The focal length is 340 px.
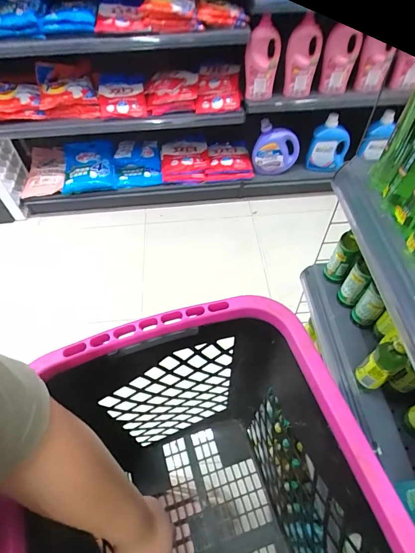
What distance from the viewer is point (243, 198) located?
1.942 metres

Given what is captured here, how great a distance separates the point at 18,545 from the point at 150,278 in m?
1.762

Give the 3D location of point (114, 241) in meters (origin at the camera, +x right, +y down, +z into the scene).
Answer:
(-0.519, -0.193, 1.887)

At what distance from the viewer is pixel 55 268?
1927mm

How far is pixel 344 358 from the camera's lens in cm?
61.1

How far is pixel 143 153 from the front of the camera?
1.879 m

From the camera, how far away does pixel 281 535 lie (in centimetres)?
64.7

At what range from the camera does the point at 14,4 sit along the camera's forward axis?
3.329ft

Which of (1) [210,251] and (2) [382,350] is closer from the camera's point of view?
(2) [382,350]

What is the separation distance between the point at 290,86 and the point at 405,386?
1.496 m

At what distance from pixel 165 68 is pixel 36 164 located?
2.704 ft

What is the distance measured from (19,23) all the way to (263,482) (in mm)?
1474

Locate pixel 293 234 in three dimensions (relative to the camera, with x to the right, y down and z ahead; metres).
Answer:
(0.500, -0.242, 1.965)

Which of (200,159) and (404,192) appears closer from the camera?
(404,192)

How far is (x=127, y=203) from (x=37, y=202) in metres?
0.455

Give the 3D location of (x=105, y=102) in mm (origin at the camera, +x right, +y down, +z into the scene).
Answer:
(-432, -737, 1427)

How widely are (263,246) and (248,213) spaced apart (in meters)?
0.222

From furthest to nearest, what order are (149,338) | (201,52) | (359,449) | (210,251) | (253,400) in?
(210,251)
(201,52)
(253,400)
(149,338)
(359,449)

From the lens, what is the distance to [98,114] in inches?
57.85

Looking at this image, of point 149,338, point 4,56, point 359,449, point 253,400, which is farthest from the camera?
point 4,56

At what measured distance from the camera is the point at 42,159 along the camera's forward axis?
5.838 ft

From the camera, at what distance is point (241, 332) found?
0.496 m
